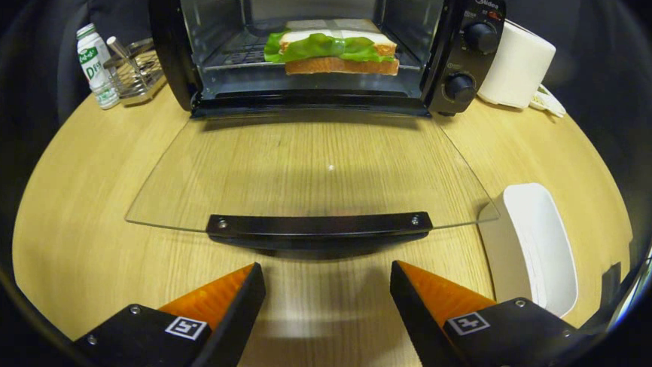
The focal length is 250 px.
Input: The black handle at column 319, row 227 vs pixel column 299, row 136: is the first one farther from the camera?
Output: nope
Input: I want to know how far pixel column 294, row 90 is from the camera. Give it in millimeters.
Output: approximately 223 mm
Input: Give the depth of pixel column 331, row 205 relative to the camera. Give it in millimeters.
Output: approximately 196 mm
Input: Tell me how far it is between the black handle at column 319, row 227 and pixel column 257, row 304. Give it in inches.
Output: approximately 2.6 in
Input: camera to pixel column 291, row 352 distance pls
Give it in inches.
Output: approximately 5.0 in
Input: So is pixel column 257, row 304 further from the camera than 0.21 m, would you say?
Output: nope
